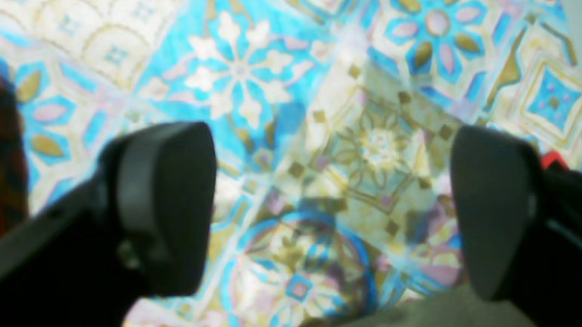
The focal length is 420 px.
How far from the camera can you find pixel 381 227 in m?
0.236

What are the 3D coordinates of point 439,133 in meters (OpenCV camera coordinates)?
(0.089, -0.018, 0.241)

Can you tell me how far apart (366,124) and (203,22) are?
0.107 metres

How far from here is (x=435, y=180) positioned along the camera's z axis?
0.240 m

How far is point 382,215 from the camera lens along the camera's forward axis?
0.237 metres

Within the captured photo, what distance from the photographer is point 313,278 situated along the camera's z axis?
0.762 ft

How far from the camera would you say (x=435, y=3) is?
0.805ft

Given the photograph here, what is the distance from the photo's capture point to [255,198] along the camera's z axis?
9.16 inches

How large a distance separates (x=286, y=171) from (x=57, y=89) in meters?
0.127

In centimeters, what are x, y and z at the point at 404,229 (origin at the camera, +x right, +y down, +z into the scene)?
(6.7, 3.9, 23.7)

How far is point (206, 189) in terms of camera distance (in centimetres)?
9.8

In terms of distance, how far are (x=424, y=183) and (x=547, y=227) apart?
0.177m

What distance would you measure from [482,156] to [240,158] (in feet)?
0.530

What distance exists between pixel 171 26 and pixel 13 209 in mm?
126

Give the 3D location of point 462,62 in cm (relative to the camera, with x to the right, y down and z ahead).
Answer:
(10.4, -6.1, 24.4)

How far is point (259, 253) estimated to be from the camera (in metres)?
0.231

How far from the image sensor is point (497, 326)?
3.589 feet

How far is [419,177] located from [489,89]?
0.228 feet
